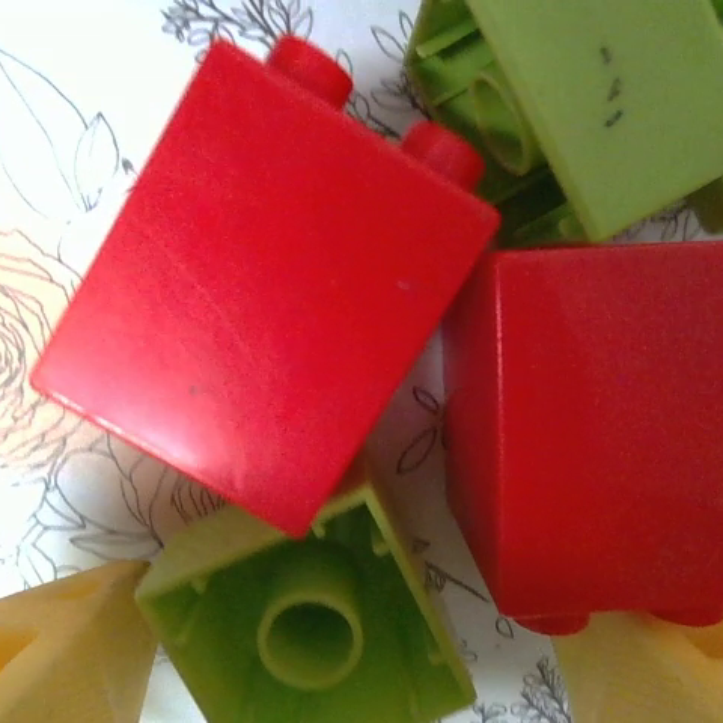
Q1. What is the two-direction offset between the gripper axis and the red block at pixel x=279, y=267? Answer in a sentence.
A1. The gripper is lined up with the red block at pixel x=279, y=267 once it moves 0.8 cm left and 5.6 cm up.

Q2. How far apart are the fingertips and the green lego at pixel x=317, y=628? Reply in plain English.
A2. Distance from the fingertips to the green lego at pixel x=317, y=628: 1.5 cm.

Q3. Give the depth of the red block at pixel x=279, y=267 relative to the camera. Answer in a sentence.
A3. The distance between the camera and the red block at pixel x=279, y=267 comes out to 5.6 cm.

